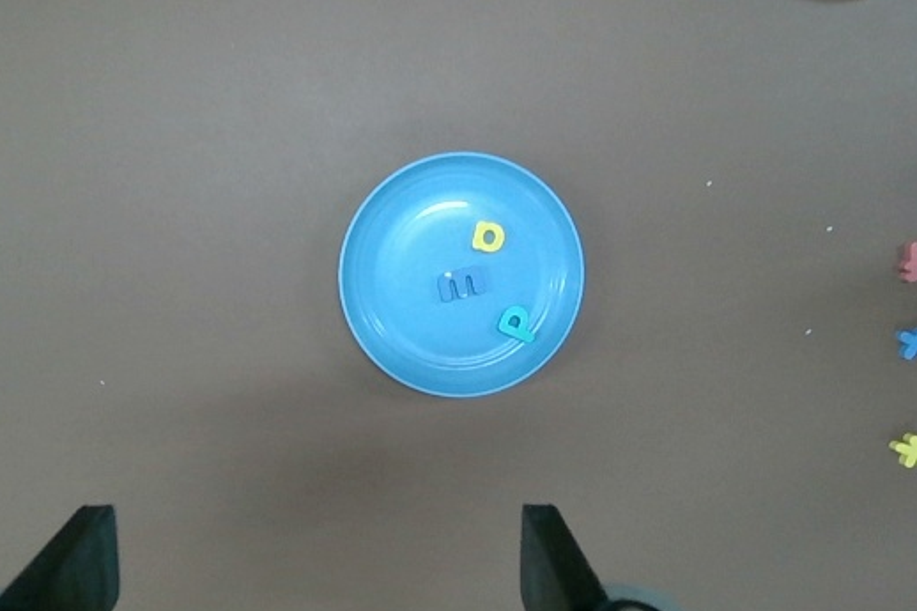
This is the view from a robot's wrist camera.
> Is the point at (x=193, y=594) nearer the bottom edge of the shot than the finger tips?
Yes
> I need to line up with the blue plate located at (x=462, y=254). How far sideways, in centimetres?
Right 9.0 centimetres
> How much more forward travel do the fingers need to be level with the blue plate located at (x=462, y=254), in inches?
16.0 inches
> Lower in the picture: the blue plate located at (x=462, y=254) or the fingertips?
The fingertips
